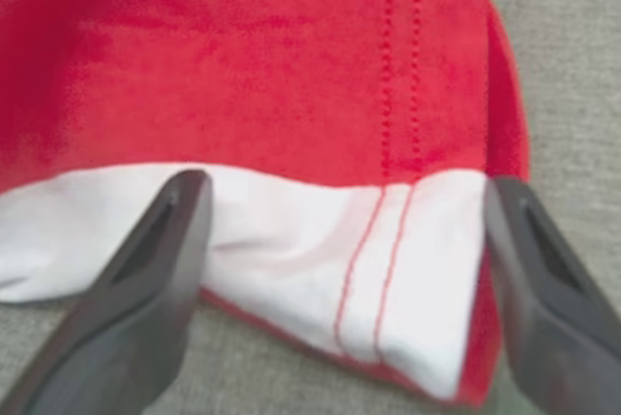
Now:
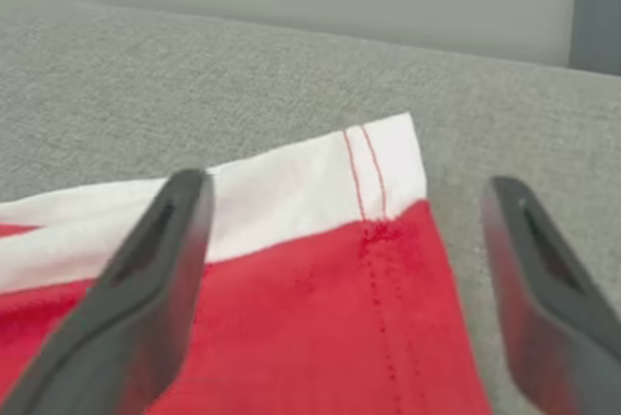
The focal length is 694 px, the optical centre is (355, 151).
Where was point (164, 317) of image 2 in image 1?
on the gripper
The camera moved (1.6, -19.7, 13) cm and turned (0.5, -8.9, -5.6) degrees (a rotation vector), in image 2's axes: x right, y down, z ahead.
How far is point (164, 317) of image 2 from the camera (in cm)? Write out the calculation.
Same point in image 1: it moves with the camera, so can't triangulate
Depth by eye ≈ 8.2 cm
